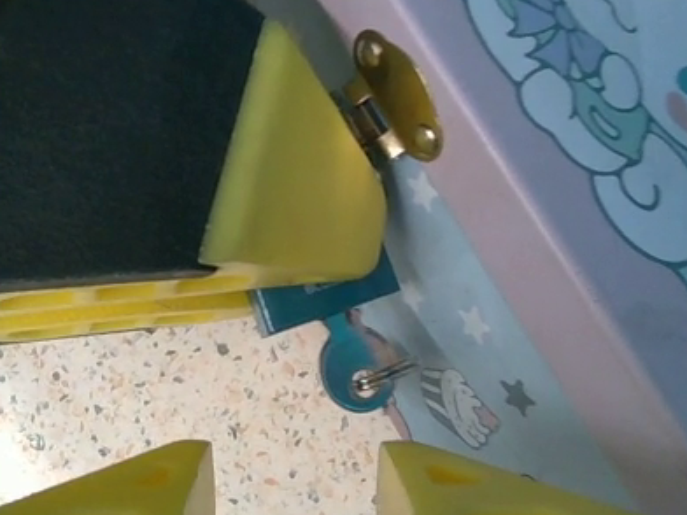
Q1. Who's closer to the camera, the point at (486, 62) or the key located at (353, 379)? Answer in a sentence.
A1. Between the key located at (353, 379) and the point at (486, 62), the nearer to the camera turns out to be the point at (486, 62).

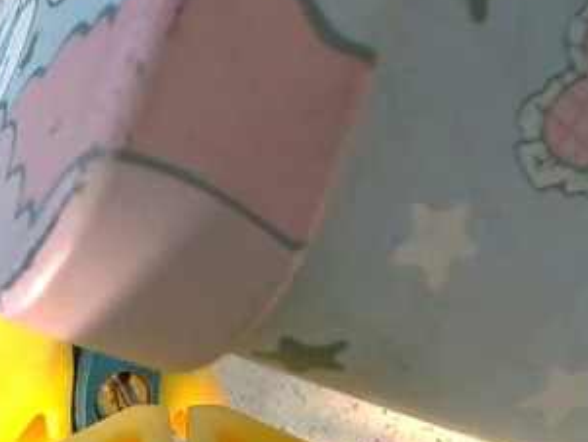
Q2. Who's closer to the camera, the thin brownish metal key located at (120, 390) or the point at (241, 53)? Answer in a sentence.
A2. Between the point at (241, 53) and the thin brownish metal key located at (120, 390), the nearer to the camera turns out to be the point at (241, 53).

